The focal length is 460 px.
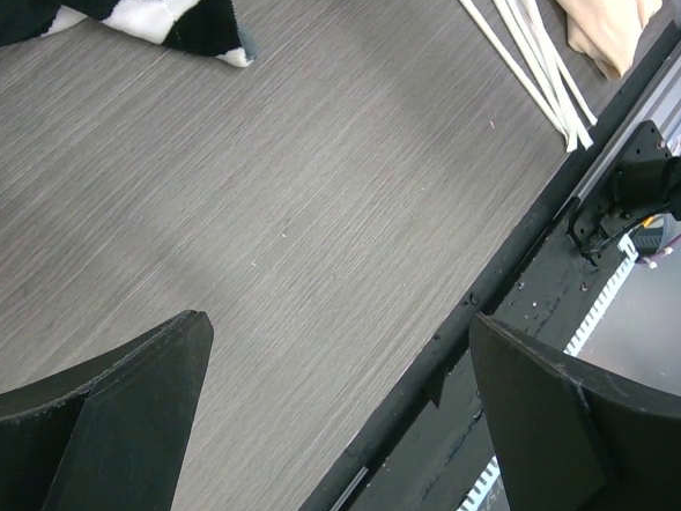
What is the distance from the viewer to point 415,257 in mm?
430

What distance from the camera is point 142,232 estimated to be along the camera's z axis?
33.5 cm

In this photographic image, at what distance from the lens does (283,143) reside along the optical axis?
0.378m

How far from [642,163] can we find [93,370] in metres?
0.586

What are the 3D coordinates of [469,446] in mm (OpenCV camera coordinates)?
(132, 194, 452)

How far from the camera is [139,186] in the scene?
1.097ft

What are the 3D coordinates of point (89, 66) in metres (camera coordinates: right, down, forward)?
(-0.176, -0.133, 0.322)

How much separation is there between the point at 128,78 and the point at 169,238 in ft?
0.391

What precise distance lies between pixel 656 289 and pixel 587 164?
0.190 meters

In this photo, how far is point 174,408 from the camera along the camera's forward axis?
0.388 ft

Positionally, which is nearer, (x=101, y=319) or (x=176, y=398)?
(x=176, y=398)

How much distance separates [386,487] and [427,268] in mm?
208

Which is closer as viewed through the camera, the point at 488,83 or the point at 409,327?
the point at 409,327

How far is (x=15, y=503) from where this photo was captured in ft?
0.210

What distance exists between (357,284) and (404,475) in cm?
18.9

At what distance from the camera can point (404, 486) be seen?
422 millimetres

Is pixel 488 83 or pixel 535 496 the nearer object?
pixel 535 496

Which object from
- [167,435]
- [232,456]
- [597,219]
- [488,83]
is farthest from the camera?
[597,219]

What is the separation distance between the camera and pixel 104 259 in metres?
0.325

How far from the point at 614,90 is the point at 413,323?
1.275ft

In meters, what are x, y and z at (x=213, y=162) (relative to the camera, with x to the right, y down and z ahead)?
(-0.099, -0.072, 0.356)

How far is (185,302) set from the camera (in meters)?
0.347

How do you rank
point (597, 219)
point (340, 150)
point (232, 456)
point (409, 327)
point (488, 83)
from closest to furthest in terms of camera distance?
point (232, 456) < point (340, 150) < point (409, 327) < point (488, 83) < point (597, 219)
